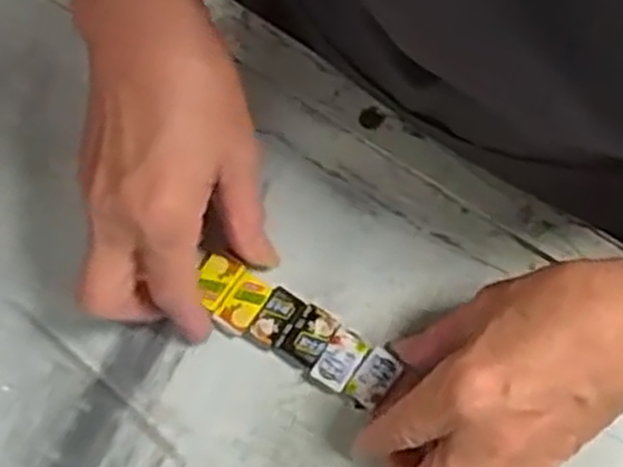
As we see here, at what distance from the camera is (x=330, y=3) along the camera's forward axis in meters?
0.410

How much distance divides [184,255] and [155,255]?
1.3 centimetres

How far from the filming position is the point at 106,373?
0.412 metres

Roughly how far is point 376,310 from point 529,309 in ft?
0.328

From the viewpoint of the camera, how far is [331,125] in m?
0.423

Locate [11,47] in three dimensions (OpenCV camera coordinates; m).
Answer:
(-0.151, -0.096, 0.452)

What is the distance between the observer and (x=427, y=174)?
0.411 m

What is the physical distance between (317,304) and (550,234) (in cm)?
11.6

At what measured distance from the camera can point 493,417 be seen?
0.315 metres

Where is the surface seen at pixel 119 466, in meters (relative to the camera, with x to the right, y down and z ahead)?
(-0.085, 0.106, 0.402)

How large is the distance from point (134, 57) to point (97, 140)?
39 millimetres

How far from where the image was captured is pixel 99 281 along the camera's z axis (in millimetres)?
365

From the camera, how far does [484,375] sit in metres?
0.316

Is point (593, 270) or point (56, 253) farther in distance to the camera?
point (56, 253)

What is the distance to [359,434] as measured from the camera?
38.9cm

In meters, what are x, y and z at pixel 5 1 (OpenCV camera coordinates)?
(-0.156, -0.121, 0.458)

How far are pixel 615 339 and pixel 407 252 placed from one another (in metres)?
0.124

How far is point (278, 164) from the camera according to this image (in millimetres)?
415

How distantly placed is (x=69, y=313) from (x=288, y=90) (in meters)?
0.151
